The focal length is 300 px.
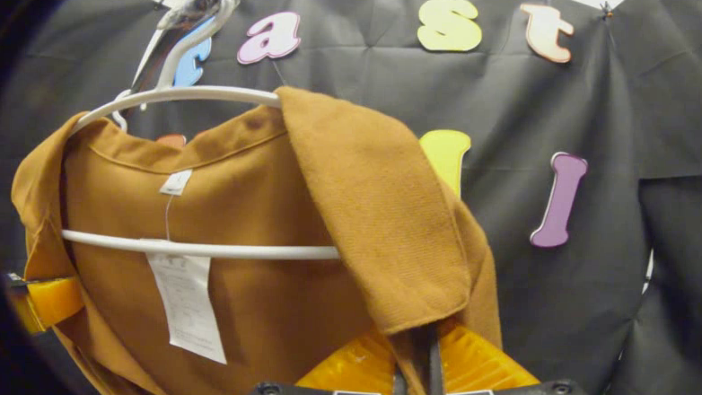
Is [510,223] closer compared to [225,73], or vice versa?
[510,223]

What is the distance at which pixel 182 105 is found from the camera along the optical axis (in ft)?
2.62

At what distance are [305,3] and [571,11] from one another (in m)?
0.98

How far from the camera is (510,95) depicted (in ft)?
2.09

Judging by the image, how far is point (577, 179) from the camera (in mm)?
595

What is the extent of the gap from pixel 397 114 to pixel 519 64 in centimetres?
40.6

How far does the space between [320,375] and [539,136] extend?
0.78 m

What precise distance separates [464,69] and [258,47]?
632 millimetres

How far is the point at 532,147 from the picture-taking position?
2.046ft

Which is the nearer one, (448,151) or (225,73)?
(448,151)

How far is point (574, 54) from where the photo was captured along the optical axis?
0.61 m

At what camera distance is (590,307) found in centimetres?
56.7

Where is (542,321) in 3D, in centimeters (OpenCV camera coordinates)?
(51.8, 40.7, 60.8)

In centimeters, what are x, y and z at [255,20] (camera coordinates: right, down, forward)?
(-37.3, -67.3, 77.4)

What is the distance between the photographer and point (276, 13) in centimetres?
76.7

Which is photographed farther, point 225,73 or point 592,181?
point 225,73

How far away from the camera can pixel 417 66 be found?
696 millimetres

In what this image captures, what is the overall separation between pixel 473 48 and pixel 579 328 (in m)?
1.01

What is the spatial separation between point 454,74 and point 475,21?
0.868 ft

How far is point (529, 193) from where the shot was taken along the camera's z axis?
0.62 meters

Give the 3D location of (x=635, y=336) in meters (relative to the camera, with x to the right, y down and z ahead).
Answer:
(0.833, 0.505, 0.448)
